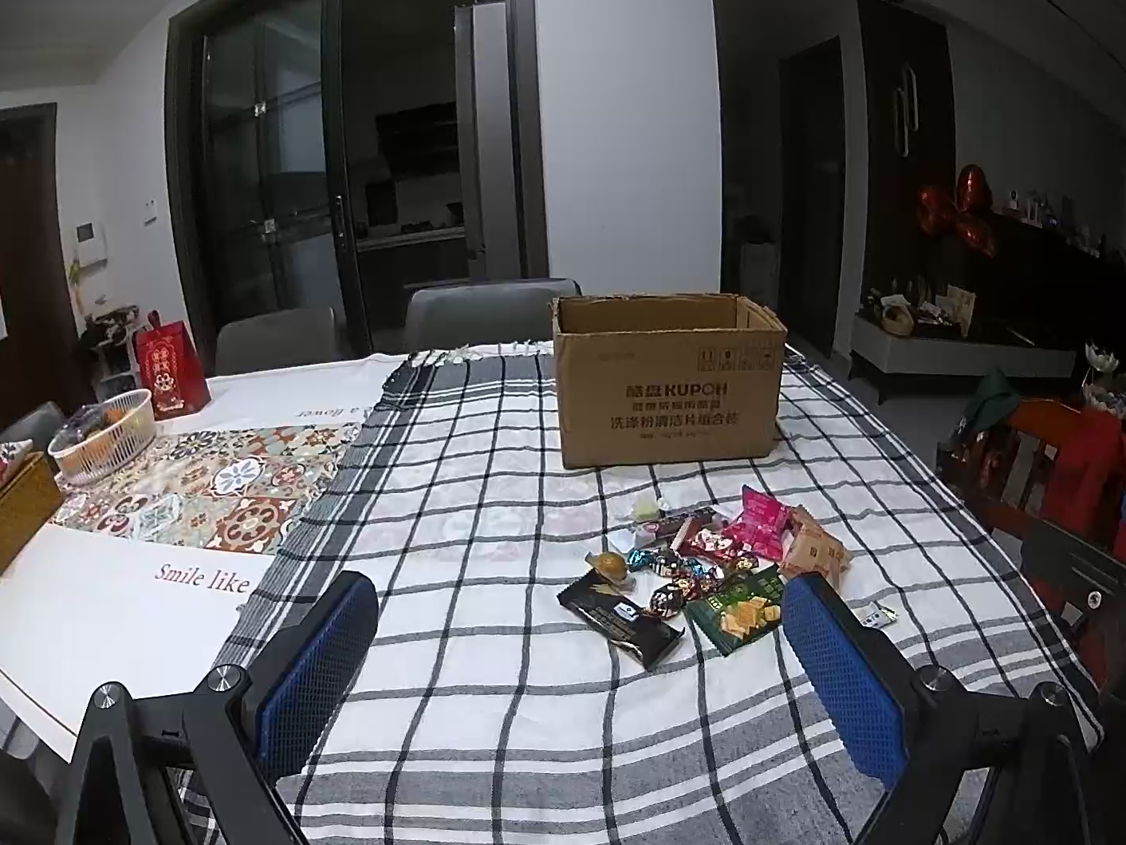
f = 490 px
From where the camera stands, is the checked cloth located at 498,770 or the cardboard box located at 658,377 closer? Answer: the checked cloth
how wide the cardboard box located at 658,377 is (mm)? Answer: approximately 226mm
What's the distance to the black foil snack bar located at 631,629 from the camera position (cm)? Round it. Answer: approximately 32cm
